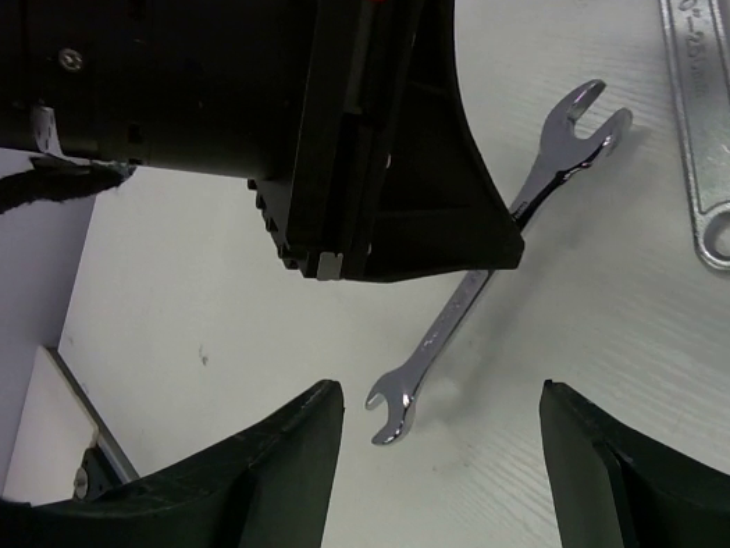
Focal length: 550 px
Input: Tapping the long open-end wrench at (723,173) on its right edge sends it which way, away from the centre or toward the centre of the image?
Output: toward the centre
Input: If this photo were mirrored horizontally, would the long open-end wrench at (723,173) appear to the left or right of the small open-end wrench at (565,152)?
Output: left
